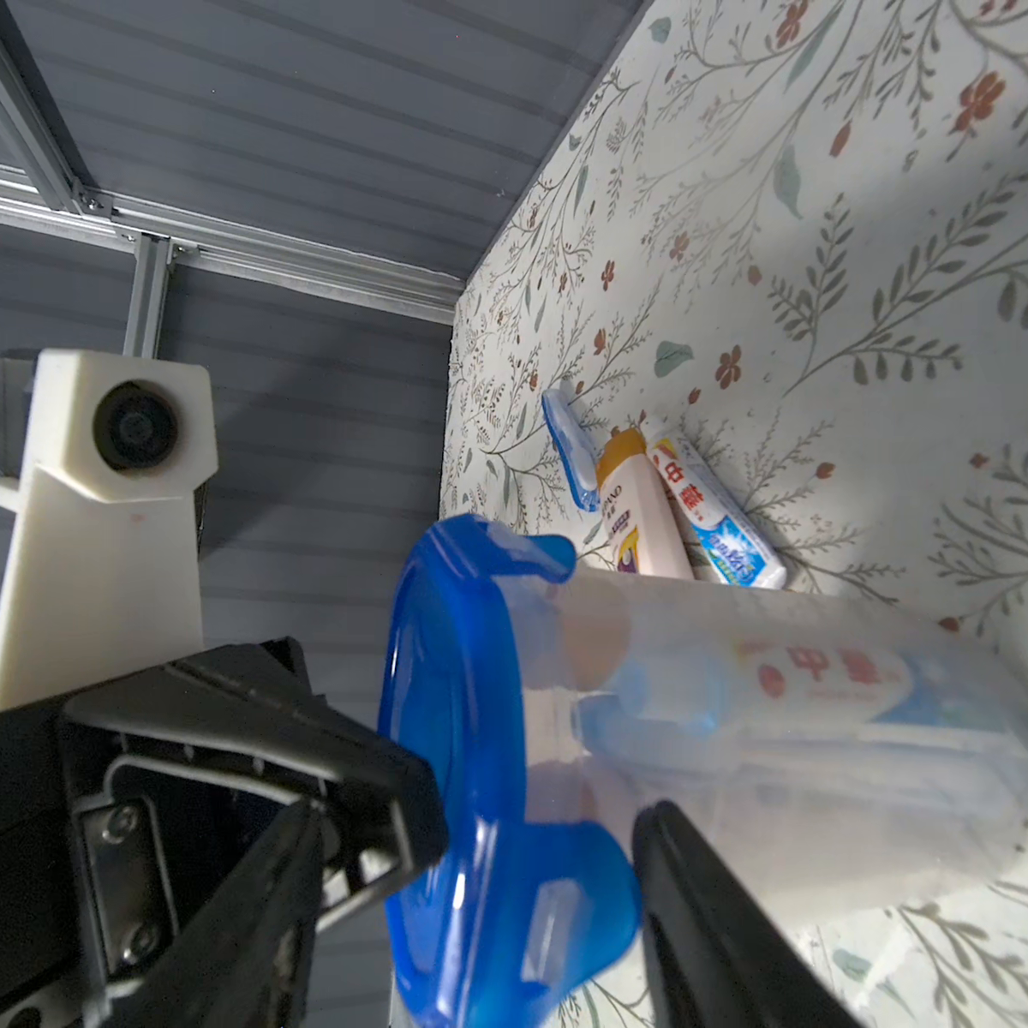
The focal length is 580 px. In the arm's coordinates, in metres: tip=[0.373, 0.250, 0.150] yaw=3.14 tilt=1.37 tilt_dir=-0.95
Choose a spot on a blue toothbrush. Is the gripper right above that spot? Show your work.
Blue toothbrush: pixel (565, 446)
Where the gripper would land: (585, 833)
Error right in the picture ≈ -0.178 m
Error up in the picture ≈ 0.196 m
Picture right, in the arm's axes = (cos(yaw), sin(yaw)) = (cos(3.14), sin(3.14)) = (-1.000, 0.002)
Picture up, in the arm's axes = (-sin(yaw), cos(yaw)) = (-0.002, -1.000)
Move = error right × picture right + error up × picture up = -0.178 × (-1.000, 0.002) + 0.196 × (-0.002, -1.000) = (0.178, -0.196) m
Target = tip + move = (0.373, 0.250) + (0.178, -0.196) = (0.551, 0.054) m
Length of the move = √(0.178² + (-0.196)²) = 0.265 m
Lined up (within 0.02 m)? 0.265 ≥ 0.02, so no
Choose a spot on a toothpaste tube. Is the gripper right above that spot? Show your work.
Toothpaste tube: pixel (714, 525)
Where the gripper would land: (585, 833)
Error right in the picture ≈ -0.070 m, after correcting for the viewing angle (in raw pixels, the point is right of the landing spot)
Error up in the picture ≈ 0.100 m
Picture right, in the arm's axes = (cos(yaw), sin(yaw)) = (cos(3.14), sin(3.14)) = (-1.000, 0.002)
Picture up, in the arm's axes = (-sin(yaw), cos(yaw)) = (-0.002, -1.000)
Move = error right × picture right + error up × picture up = -0.070 × (-1.000, 0.002) + 0.100 × (-0.002, -1.000) = (0.070, -0.100) m
Target = tip + move = (0.373, 0.250) + (0.070, -0.100) = (0.443, 0.150) m
Length of the move = √(0.070² + (-0.100)²) = 0.122 m
Lined up (within 0.02 m)? 0.122 ≥ 0.02, so no
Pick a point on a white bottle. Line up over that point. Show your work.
White bottle: pixel (636, 516)
Where the gripper would land: (585, 833)
Error right in the picture ≈ -0.105 m, after correcting for the viewing angle (in raw pixels, the point is right of the landing spot)
Error up in the picture ≈ 0.117 m
Picture right, in the arm's axes = (cos(yaw), sin(yaw)) = (cos(3.14), sin(3.14)) = (-1.000, 0.002)
Picture up, in the arm's axes = (-sin(yaw), cos(yaw)) = (-0.002, -1.000)
Move = error right × picture right + error up × picture up = -0.105 × (-1.000, 0.002) + 0.117 × (-0.002, -1.000) = (0.105, -0.117) m
Target = tip + move = (0.373, 0.250) + (0.105, -0.117) = (0.478, 0.133) m
Length of the move = √(0.105² + (-0.117)²) = 0.157 m
Lined up before moving (within 0.02 m)? 0.157 ≥ 0.02, so no
